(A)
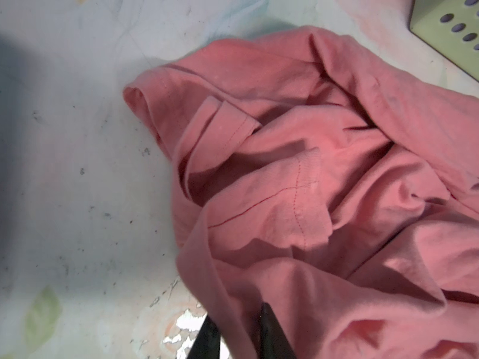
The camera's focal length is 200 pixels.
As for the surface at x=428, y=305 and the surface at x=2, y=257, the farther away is the surface at x=428, y=305.
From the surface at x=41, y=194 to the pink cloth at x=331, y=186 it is 18.7 centimeters.
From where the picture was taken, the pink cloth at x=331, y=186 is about 15.2 centimeters away.
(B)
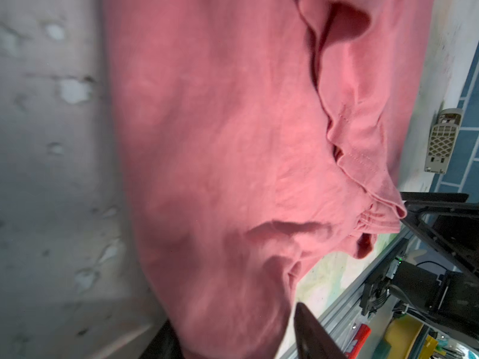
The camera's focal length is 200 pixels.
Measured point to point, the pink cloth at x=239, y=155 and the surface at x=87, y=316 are 7.5 centimeters apart.
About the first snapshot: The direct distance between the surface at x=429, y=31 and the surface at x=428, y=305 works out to 22.1 centimeters.
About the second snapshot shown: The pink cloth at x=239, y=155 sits 7.7 centimeters from the camera.
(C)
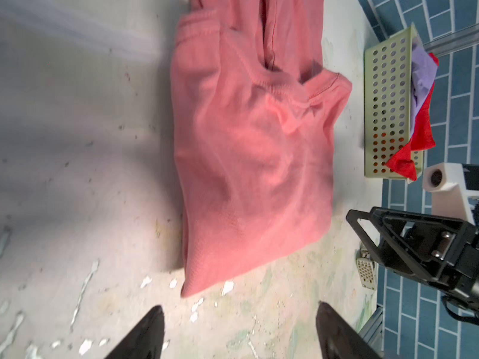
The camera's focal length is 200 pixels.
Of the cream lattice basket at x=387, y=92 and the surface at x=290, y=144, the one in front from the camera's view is the surface at x=290, y=144.
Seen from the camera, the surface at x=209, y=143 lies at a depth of 15.0 centimeters.
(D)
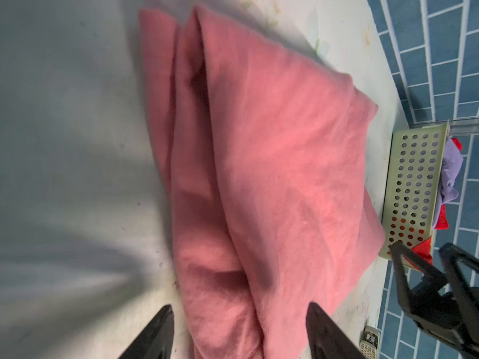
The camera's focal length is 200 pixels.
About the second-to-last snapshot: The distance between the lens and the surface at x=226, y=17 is 18.4 centimeters.
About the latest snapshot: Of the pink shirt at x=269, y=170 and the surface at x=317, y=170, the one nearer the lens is the pink shirt at x=269, y=170.
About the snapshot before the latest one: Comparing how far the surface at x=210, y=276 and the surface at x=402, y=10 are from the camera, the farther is the surface at x=402, y=10.
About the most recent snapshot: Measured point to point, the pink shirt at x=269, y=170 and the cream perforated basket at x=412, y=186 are 45.0 centimeters apart.
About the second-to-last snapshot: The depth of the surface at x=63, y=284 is 12.1 centimeters.
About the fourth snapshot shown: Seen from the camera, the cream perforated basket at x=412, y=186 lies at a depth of 41.2 centimeters.
